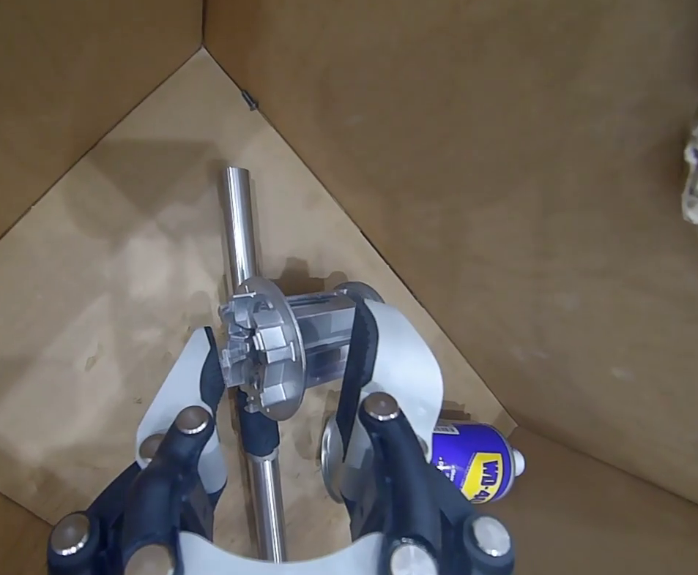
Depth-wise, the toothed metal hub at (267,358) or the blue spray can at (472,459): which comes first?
the toothed metal hub

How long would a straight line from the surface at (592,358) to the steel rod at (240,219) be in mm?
150 mm

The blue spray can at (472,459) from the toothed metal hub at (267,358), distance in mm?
128 mm

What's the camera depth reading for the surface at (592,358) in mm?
138 mm

